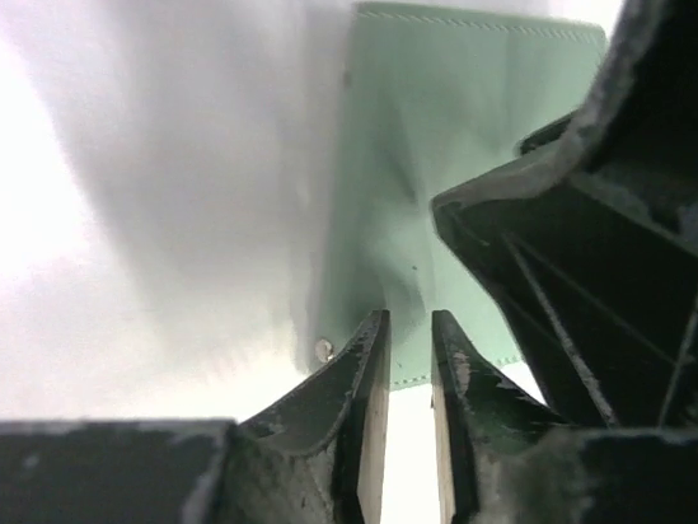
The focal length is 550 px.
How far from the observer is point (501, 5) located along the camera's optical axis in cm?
14.7

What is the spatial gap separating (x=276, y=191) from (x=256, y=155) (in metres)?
0.01

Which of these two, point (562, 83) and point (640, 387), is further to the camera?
point (562, 83)

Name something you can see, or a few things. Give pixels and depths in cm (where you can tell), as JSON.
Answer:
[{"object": "small metal snap", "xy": [322, 349]}, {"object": "card holder", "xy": [441, 113], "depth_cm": 14.4}]

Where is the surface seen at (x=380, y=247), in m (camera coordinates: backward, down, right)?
(-0.149, -0.004, 0.009)

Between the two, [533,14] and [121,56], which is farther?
[533,14]

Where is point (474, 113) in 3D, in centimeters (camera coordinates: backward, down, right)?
(-14.7, -4.1, 3.5)

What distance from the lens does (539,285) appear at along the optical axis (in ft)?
0.31

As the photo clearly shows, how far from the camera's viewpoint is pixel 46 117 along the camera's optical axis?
118 mm

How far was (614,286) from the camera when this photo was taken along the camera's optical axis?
7.4cm

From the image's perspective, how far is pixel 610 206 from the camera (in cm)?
6.7

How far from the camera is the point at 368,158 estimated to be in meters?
0.14

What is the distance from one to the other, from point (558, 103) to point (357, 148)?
6.4 centimetres

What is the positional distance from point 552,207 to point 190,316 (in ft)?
0.32

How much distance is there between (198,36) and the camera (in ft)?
0.40

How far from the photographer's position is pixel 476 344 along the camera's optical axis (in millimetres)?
175

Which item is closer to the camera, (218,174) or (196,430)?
(196,430)

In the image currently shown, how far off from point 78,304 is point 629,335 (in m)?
0.12
